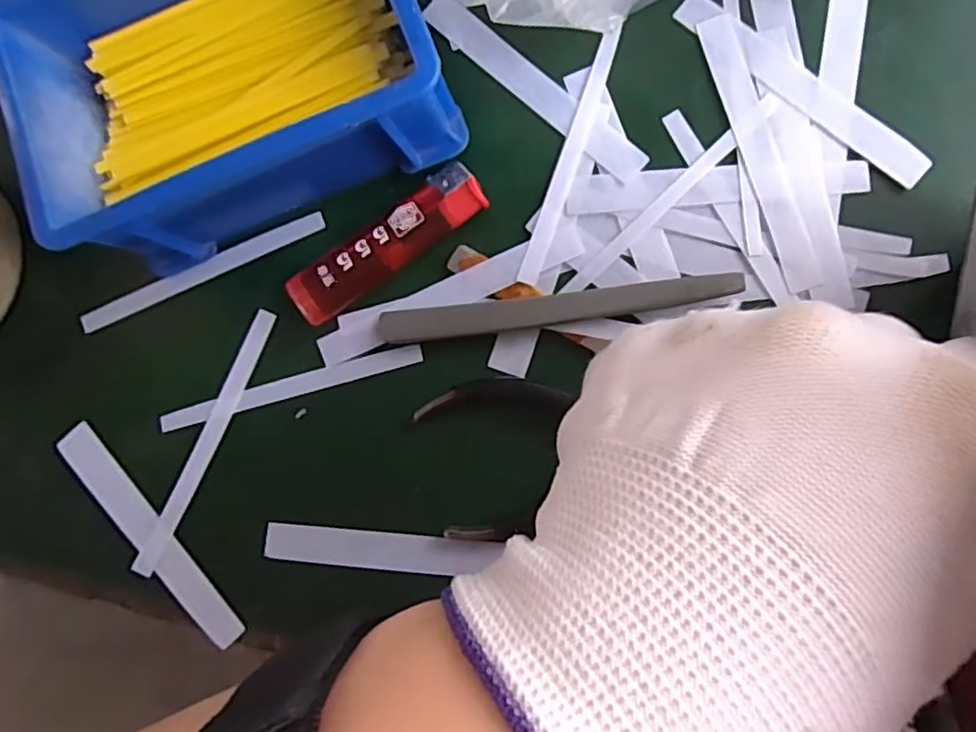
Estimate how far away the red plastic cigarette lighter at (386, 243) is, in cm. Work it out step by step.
Edge pixels: (296, 309), (476, 179)
Actual size: about 8.5 cm
Size in the image = sqrt((476 - 296)^2 + (309 - 179)^2) = 222 px
Focal length: about 650 px
Depth = focal length * actual size / size in the image = 650 * 8.5 / 222 = 24.9 cm
